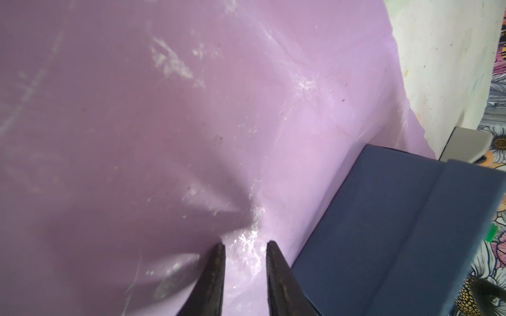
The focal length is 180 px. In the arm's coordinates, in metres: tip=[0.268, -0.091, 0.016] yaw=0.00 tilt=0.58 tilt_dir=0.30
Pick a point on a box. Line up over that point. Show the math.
Box: at (383, 232)
Going straight down, the gripper lands at: (237, 243)
Gap right in the picture ≈ 0.087 m
Gap up in the picture ≈ -0.005 m (as if seen from straight overhead; perspective puts the point's pixel above the landing spot)
Picture right, in the arm's axes = (cos(yaw), sin(yaw)) = (cos(0.00), sin(0.00)) = (1.000, 0.000)
Picture up, in the arm's axes = (-sin(yaw), cos(yaw)) = (0.000, 1.000)
Move = gap right × picture right + gap up × picture up = 0.087 × (1.000, 0.000) + (-0.005) × (0.000, 1.000) = (0.087, -0.005) m
Goal = tip + move = (0.268, -0.091) + (0.087, -0.005) = (0.355, -0.096) m
Length of the move = √(0.087² + (-0.005)²) = 0.087 m
Lined up already (within 0.02 m)? 0.087 ≥ 0.02, so no
